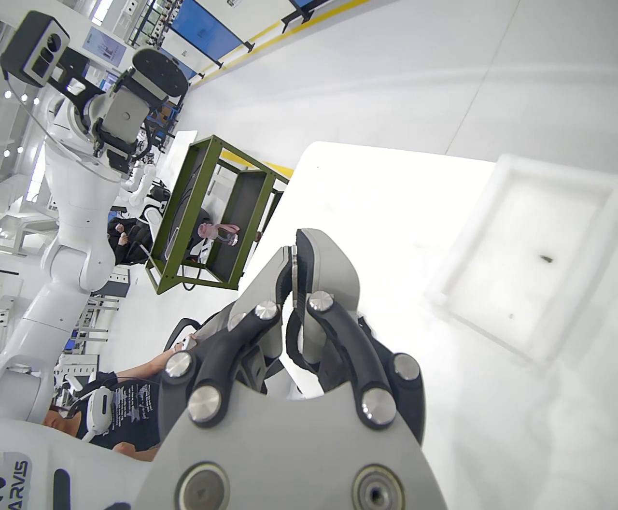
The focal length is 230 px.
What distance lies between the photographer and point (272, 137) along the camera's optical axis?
2147 millimetres

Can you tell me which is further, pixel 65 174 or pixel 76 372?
pixel 76 372

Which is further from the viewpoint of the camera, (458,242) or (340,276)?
(458,242)

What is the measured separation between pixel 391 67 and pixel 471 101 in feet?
2.077

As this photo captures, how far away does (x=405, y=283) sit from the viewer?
43.4cm

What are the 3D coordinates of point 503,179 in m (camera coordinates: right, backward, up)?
(0.311, -0.327, 0.098)

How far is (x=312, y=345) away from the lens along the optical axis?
9.0cm

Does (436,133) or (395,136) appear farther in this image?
(395,136)

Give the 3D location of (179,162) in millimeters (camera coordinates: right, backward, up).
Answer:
(-1044, -2006, 714)

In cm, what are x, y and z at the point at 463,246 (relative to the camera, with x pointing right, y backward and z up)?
(25.9, -34.9, -0.3)

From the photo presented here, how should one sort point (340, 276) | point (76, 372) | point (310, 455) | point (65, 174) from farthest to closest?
point (76, 372) > point (65, 174) > point (340, 276) > point (310, 455)

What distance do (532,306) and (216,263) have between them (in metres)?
1.340

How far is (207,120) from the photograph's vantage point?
3.721 meters

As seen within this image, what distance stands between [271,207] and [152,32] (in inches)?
201.47

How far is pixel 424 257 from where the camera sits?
0.422 m

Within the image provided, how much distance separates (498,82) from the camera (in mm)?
930

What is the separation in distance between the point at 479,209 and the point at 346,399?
40.2 centimetres

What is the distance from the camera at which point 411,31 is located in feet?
4.390

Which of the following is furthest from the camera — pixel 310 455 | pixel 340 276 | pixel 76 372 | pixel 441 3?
pixel 76 372

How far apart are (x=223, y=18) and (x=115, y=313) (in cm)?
541.9

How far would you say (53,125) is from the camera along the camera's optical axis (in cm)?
31.0

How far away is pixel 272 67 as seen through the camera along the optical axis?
8.480 feet

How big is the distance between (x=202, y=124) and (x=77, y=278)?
4230 millimetres
